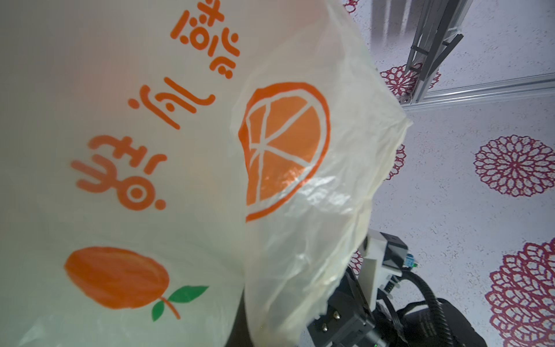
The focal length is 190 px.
* **the spot at column 480, row 229 depth value:** 22.7 in
* **the spot at column 421, row 127 z-depth:** 27.1 in
* **camera-to-spot at column 487, row 77 distance:** 22.9 in
* **Euclidean distance the spot at column 493, row 189 to the spot at column 487, row 77:** 12.3 in
* **range to the spot at column 462, row 230:** 23.4 in
* **the spot at column 467, row 221 depth from viewpoint:** 23.3 in
* **the spot at column 493, row 189 depth estimate:** 22.8 in
